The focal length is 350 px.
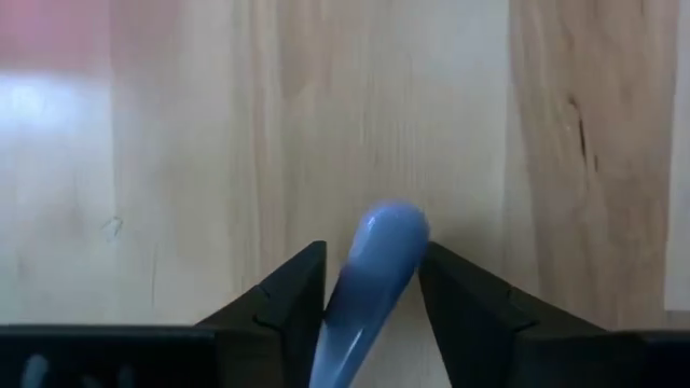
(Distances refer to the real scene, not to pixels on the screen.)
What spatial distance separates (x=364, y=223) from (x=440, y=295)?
2.7 centimetres

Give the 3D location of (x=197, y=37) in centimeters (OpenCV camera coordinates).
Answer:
(-4.8, -5.1, 11.1)

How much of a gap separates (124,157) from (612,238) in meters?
0.152

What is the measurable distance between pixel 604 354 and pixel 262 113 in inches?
3.91

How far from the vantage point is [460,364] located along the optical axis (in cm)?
7.8

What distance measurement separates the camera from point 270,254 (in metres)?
0.111

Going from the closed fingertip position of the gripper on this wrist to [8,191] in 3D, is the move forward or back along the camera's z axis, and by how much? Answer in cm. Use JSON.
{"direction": "forward", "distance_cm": 1.8}

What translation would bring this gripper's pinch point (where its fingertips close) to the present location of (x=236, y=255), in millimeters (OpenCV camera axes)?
(-46, 0, 4)

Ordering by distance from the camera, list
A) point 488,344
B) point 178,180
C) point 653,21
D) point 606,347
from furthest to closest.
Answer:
point 178,180, point 653,21, point 488,344, point 606,347

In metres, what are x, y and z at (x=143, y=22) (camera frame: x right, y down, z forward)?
(-0.067, -0.058, 0.114)

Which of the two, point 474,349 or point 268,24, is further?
point 268,24

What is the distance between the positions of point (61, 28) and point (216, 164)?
0.075m

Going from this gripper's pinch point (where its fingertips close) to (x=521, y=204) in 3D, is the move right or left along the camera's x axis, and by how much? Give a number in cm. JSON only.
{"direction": "right", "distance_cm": 3.8}

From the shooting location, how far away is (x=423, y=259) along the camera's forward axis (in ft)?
0.318

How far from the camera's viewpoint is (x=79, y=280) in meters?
0.124

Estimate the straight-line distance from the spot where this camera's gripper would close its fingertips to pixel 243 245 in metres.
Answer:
0.044

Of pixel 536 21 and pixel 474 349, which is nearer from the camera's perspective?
pixel 474 349

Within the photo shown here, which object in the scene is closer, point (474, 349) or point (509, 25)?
point (474, 349)

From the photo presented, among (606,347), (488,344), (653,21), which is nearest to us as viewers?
(606,347)

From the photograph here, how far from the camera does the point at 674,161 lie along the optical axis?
0.294ft

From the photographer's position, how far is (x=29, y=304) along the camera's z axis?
5.07 inches

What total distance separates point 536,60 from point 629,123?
2.9cm

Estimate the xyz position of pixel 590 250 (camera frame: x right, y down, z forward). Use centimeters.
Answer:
(6.6, 1.5, 9.4)

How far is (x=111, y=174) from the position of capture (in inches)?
4.71

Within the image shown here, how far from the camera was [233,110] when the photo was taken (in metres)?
0.111

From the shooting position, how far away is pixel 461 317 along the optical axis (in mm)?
77

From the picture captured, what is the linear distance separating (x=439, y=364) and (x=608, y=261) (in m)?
0.055
